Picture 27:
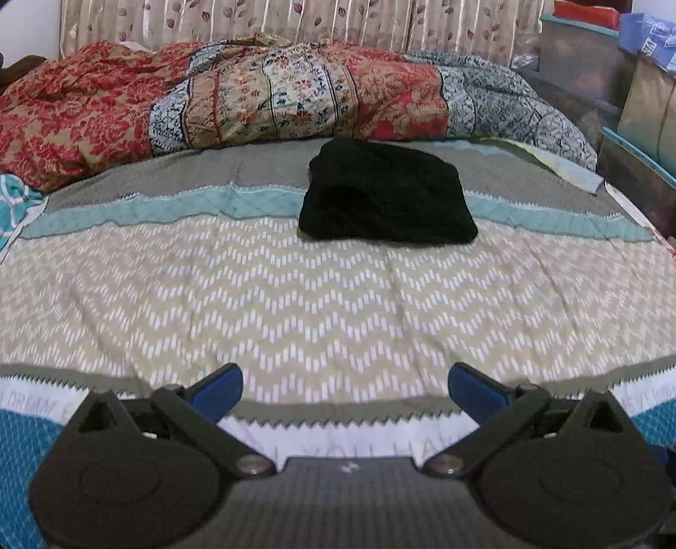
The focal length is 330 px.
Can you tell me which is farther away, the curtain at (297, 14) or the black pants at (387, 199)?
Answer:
the curtain
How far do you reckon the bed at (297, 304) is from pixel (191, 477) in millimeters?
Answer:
280 millimeters
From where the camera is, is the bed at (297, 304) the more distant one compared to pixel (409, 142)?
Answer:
no
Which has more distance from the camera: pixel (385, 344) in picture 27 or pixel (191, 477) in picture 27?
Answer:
pixel (385, 344) in picture 27
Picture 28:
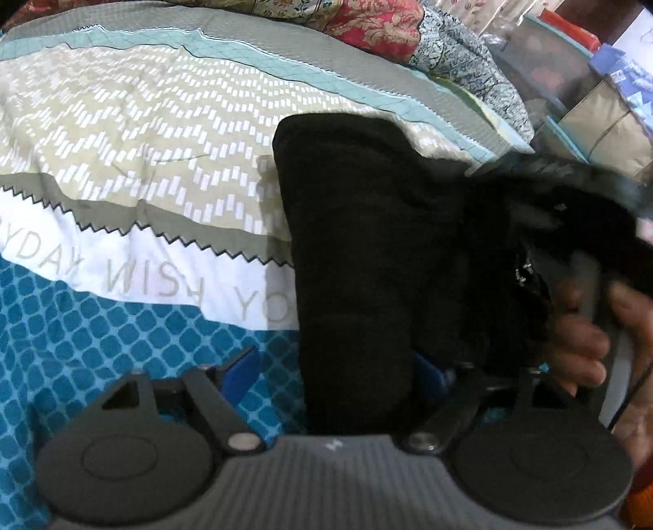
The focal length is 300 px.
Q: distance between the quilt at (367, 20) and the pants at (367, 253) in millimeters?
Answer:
640 millimeters
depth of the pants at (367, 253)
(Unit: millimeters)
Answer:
141 millimeters
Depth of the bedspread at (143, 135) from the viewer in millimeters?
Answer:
178 millimeters
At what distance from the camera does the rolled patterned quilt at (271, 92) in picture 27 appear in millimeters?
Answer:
586 millimeters
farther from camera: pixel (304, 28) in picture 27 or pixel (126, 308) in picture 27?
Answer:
pixel (304, 28) in picture 27
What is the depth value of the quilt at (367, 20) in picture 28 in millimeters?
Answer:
471 millimeters
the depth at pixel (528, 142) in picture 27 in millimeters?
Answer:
704 millimeters
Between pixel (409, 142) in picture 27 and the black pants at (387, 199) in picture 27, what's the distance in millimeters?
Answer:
355 millimeters
